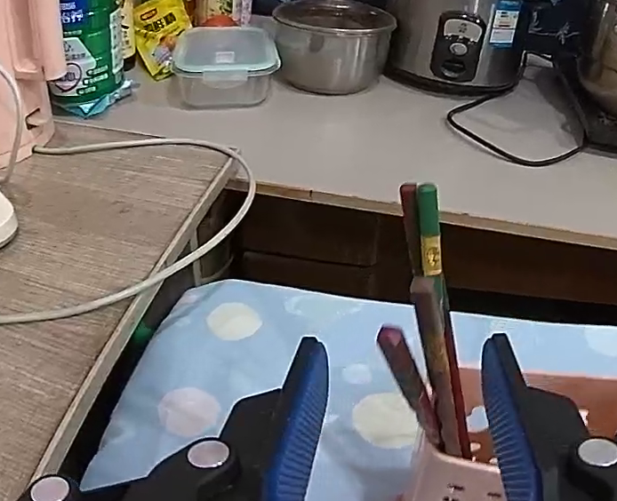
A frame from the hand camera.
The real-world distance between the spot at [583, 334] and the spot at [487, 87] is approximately 476 mm.
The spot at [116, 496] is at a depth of 76 mm.
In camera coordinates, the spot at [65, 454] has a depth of 316 mm.
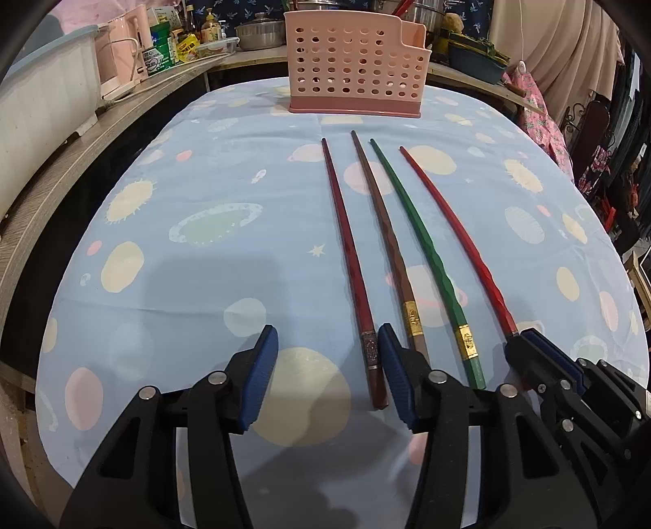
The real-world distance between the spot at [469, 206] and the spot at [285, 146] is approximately 185 mm.
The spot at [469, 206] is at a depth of 186 mm.
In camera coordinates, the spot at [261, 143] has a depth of 237 mm.
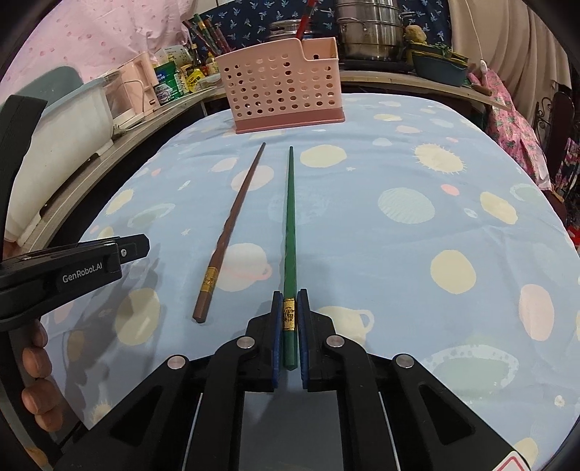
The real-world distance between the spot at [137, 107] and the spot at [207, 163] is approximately 602 mm.
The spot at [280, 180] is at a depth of 217 mm.
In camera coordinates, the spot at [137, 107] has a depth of 532 mm.
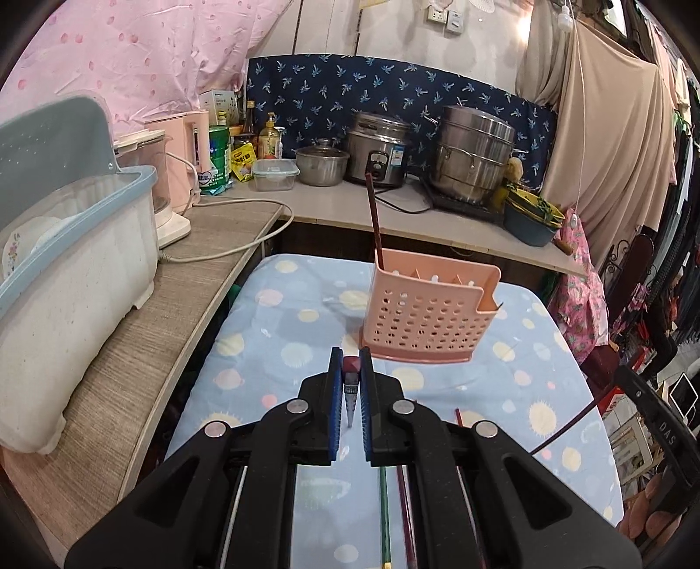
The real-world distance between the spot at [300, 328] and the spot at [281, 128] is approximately 994 mm.
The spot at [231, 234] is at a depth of 492 mm.
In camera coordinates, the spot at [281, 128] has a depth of 1019 mm.
